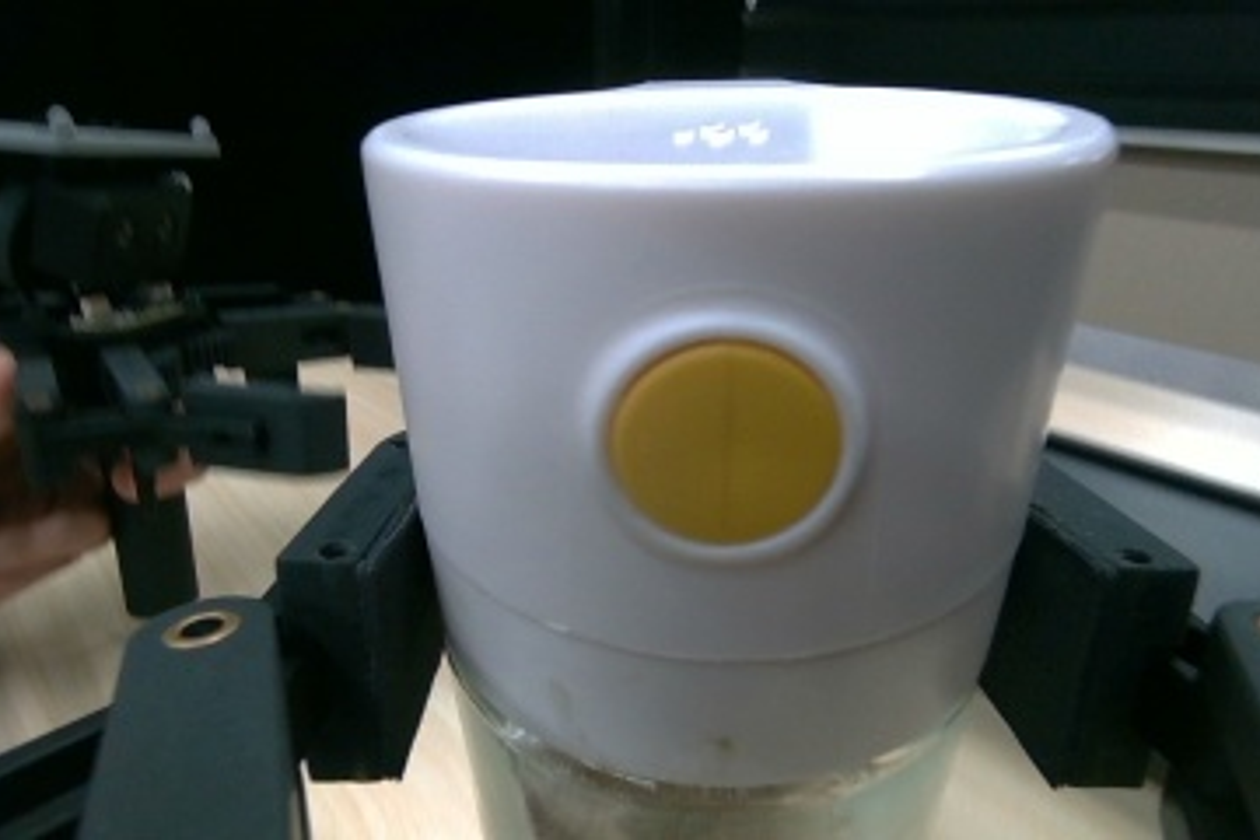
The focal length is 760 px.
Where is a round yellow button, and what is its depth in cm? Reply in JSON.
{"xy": [722, 435], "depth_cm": 5.1}
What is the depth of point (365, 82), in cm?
110.8
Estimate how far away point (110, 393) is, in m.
0.21
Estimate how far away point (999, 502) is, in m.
0.06
